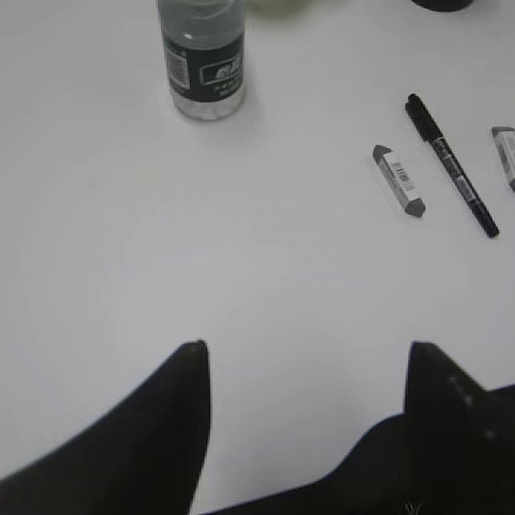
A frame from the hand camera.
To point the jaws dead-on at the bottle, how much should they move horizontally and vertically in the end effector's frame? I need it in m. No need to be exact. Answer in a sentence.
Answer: For the TCP to aim directly at the bottle, the required in-plane correction is 0.07 m left and 0.06 m up.
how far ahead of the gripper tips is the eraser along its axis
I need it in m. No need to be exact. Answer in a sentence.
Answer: The gripper's remaining advance to be level with the eraser is 0.29 m.
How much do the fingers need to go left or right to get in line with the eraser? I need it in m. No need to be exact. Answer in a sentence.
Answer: The left/right gap between the gripper fingers and the eraser measures 0.07 m right.
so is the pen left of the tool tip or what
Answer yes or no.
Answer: no
